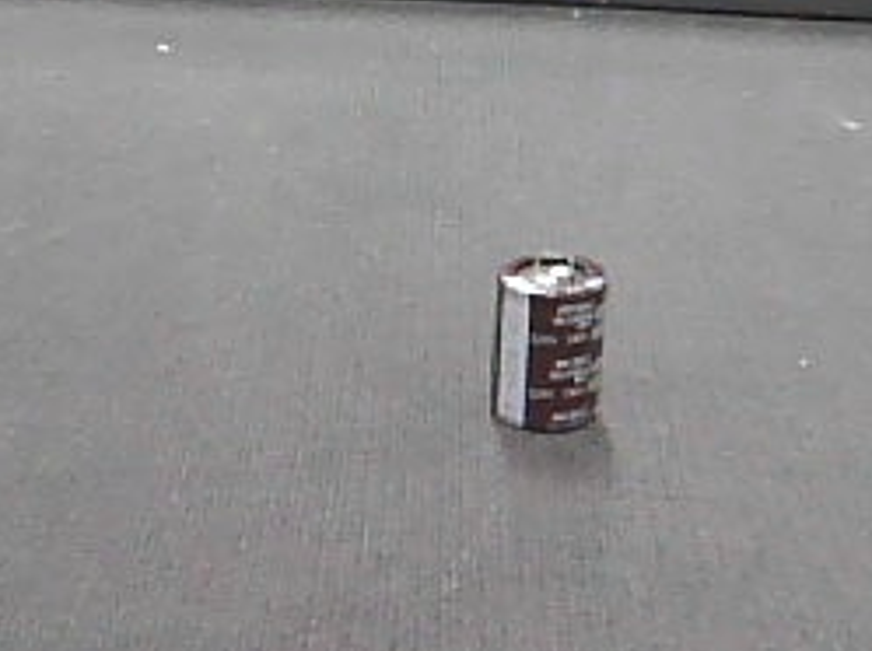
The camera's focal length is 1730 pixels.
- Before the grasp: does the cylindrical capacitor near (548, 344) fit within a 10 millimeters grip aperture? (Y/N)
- N
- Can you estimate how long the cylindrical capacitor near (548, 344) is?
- It measures roughly 49 millimeters.
